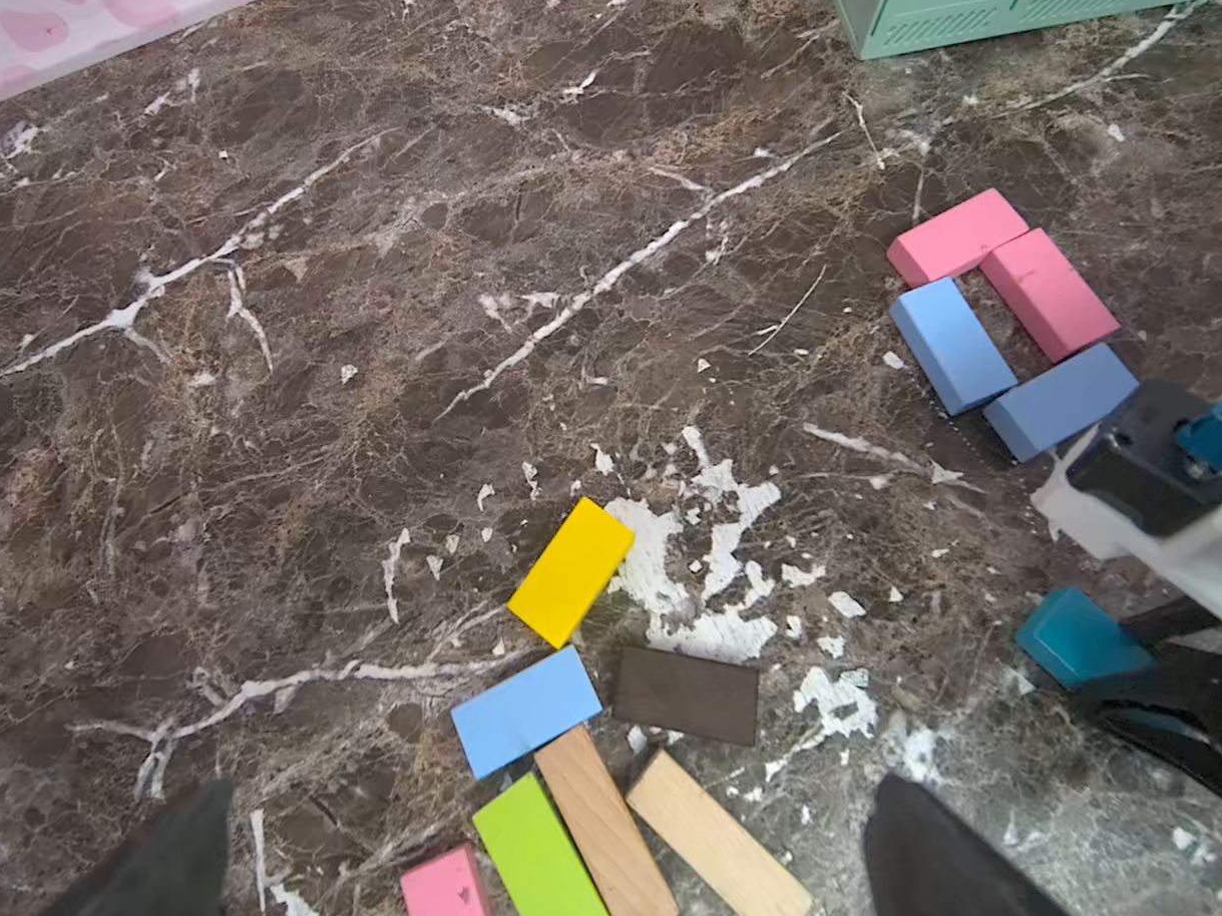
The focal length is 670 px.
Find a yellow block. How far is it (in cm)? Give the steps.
Pixel: (591, 543)
Endpoints: (533, 627), (610, 516)
Size in the image = √((610 - 533)² + (627 - 516)²) = 135 px
Real size ≈ 5.8 cm
Distance = focal length × real size / size in the image = 670 × 5.8 / 135 = 28.8 cm
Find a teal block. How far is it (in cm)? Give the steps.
Pixel: (1073, 634)
Endpoints: (1056, 679), (1112, 617)
Size in the image = √((1112 - 1056)² + (679 - 617)²) = 84 px
Real size ≈ 3.4 cm
Distance = focal length × real size / size in the image = 670 × 3.4 / 84 = 27.1 cm
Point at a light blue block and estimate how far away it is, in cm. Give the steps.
Pixel: (959, 359)
Endpoints: (918, 287), (986, 401)
Size in the image = √((986 - 918)² + (401 - 287)²) = 133 px
Real size ≈ 6.1 cm
Distance = focal length × real size / size in the image = 670 × 6.1 / 133 = 30.7 cm
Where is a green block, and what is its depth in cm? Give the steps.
Pixel: (551, 890)
Endpoints: (507, 889), (578, 853)
Size in the image = √((578 - 507)² + (889 - 853)²) = 80 px
Real size ≈ 3.1 cm
Distance = focal length × real size / size in the image = 670 × 3.1 / 80 = 26.0 cm
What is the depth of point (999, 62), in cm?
39.9
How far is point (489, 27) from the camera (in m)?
0.443
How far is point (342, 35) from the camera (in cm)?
45.3
